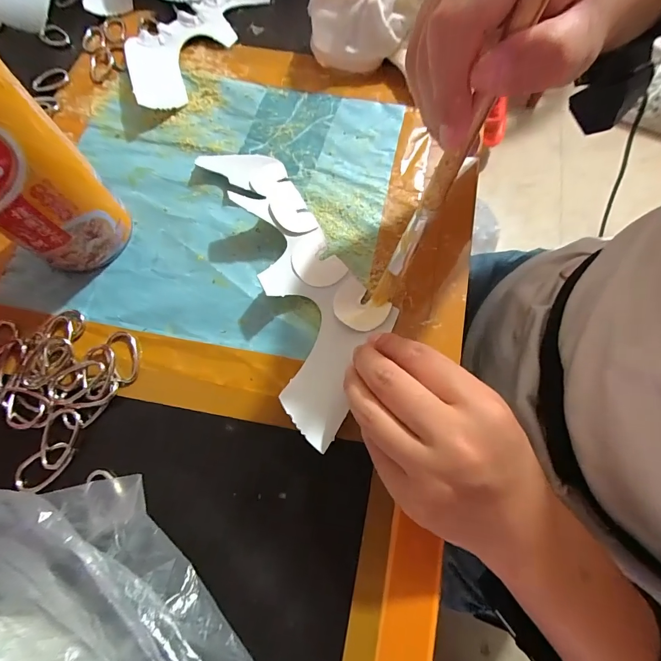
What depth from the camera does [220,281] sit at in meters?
0.243

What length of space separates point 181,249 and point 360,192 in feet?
0.439

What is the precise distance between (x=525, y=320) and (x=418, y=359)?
17.7cm

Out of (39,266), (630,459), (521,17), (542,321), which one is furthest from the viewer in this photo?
(542,321)

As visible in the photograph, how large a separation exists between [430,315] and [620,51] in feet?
0.667

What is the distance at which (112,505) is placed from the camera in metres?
0.181

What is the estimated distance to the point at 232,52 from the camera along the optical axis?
0.307 metres

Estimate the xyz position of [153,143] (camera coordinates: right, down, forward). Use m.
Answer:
(-0.137, -0.145, 0.281)

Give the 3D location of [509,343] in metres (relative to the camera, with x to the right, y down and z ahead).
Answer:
(0.155, 0.011, 0.315)

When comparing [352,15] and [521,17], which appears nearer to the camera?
[521,17]

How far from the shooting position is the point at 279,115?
0.286 meters

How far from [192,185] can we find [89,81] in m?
0.139

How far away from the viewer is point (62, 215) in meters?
0.204

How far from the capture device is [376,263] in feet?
0.822

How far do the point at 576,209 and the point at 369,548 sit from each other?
1.396 metres

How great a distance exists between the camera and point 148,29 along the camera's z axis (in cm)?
31.2

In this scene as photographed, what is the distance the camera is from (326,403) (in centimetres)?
21.4

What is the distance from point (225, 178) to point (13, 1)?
241 millimetres

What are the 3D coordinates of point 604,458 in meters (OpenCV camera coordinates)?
(0.164, 0.077, 0.218)

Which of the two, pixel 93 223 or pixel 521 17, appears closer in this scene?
pixel 521 17

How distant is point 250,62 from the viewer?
1.009 feet

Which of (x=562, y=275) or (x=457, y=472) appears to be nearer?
(x=457, y=472)

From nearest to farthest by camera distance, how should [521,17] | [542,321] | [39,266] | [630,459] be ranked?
1. [521,17]
2. [630,459]
3. [39,266]
4. [542,321]
